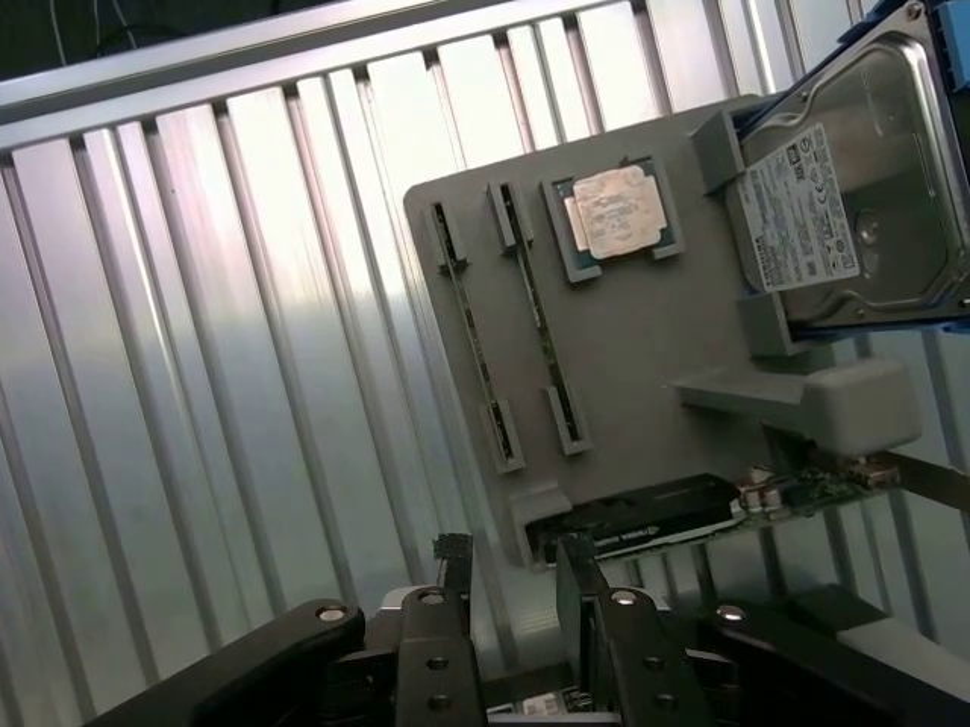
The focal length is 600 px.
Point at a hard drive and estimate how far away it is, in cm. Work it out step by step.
Pixel: (846, 205)
Opposite edges: (823, 69), (874, 324)
Size in pixels = √((874 - 823)² + (324 - 69)²) = 260 px
True size ≈ 10.0 cm
Distance = focal length × true size / size in pixels = 600 × 10.0 / 260 = 23.1 cm
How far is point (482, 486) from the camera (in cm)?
33.3
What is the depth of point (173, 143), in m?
0.327
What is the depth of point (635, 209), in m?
0.311
